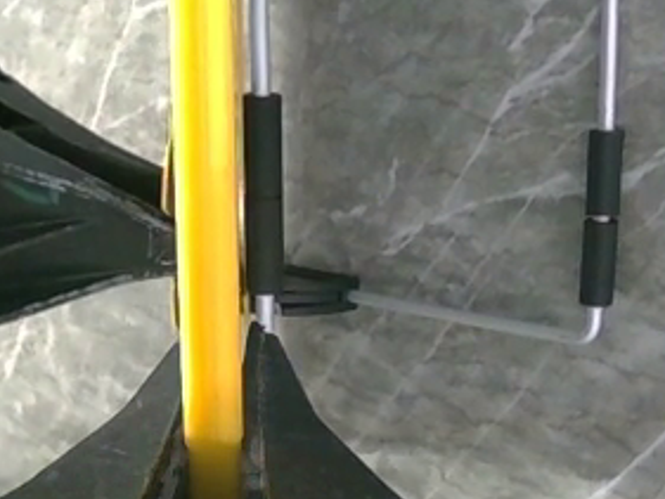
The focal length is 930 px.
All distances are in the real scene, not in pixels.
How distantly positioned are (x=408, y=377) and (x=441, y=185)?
7.5 centimetres

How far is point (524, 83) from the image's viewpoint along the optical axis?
1.003 feet

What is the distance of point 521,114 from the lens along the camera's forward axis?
30.8 cm

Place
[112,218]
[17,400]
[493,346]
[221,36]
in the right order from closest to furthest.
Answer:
1. [221,36]
2. [112,218]
3. [493,346]
4. [17,400]

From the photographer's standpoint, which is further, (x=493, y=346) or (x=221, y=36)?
(x=493, y=346)

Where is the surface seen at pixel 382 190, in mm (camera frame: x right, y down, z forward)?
(18, -22, 350)

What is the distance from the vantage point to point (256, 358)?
127 mm

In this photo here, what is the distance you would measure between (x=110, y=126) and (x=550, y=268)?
24.3 centimetres

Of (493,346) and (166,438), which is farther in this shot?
(493,346)

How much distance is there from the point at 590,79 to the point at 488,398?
0.115m

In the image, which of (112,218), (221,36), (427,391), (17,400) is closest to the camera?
(221,36)

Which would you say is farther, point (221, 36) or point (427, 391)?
point (427, 391)

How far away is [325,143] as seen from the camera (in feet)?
1.197

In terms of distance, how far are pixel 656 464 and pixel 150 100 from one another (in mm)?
267

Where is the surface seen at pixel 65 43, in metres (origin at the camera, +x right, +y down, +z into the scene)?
(-0.139, -0.107, 0.471)

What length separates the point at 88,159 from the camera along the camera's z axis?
275 mm

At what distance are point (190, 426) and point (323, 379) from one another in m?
0.288

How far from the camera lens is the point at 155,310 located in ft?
1.489

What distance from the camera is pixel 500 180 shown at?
31.6 centimetres

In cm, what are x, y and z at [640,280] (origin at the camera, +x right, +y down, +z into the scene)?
(9.3, 0.9, 29.0)

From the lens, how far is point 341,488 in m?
0.085

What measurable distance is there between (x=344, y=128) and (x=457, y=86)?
0.175ft

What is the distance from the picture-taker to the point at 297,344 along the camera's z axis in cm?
39.1
